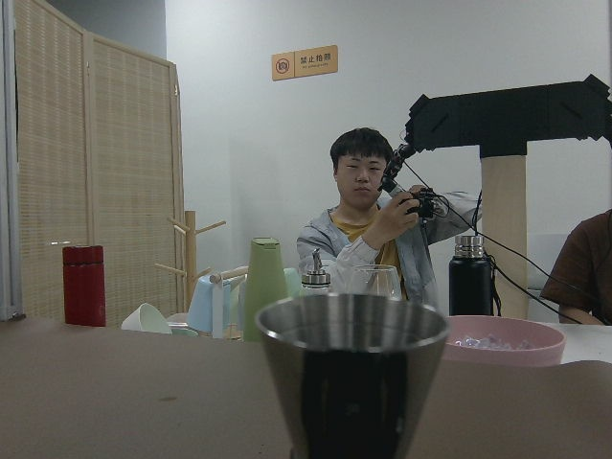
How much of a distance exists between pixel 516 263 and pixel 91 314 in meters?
0.878

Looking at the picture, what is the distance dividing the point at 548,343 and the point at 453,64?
2002 mm

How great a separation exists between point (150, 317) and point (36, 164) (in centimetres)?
84.8

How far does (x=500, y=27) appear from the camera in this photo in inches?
87.63

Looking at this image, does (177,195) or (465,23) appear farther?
(465,23)

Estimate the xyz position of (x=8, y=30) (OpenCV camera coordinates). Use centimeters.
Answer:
(-48.3, -32.3, 71.9)

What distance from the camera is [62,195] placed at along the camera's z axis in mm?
1449

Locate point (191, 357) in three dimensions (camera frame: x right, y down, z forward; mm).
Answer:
(-135, 151, 521)

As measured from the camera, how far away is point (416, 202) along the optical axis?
122.0cm

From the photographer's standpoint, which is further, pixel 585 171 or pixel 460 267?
pixel 585 171

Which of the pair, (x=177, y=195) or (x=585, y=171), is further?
(x=585, y=171)

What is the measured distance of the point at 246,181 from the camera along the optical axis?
2706 millimetres

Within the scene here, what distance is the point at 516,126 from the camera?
100.1 centimetres

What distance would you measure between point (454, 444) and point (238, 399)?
18.8 centimetres

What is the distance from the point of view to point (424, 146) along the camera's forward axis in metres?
1.084

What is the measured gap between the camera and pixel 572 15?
211.5cm

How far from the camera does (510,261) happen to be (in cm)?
100.9

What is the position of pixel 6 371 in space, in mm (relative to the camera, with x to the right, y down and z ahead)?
(-329, 155, 485)

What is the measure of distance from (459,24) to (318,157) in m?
0.998

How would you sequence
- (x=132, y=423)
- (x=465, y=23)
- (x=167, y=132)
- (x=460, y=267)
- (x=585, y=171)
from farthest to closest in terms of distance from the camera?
(x=465, y=23), (x=585, y=171), (x=167, y=132), (x=460, y=267), (x=132, y=423)

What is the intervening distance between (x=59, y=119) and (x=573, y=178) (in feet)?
7.241

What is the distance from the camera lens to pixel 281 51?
2.611 meters

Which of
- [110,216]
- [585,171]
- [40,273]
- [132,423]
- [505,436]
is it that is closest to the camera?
[505,436]
